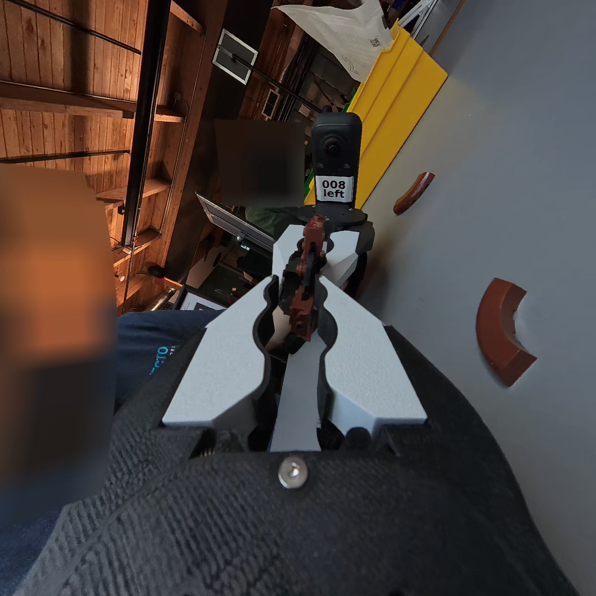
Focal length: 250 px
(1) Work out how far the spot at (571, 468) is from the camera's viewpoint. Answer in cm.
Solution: Roughly 8.2 centimeters from the viewpoint.
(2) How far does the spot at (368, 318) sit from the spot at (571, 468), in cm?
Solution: Roughly 8.0 centimeters in a straight line.
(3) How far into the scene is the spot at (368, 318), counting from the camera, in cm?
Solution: The spot at (368, 318) sits about 9.8 centimeters away.
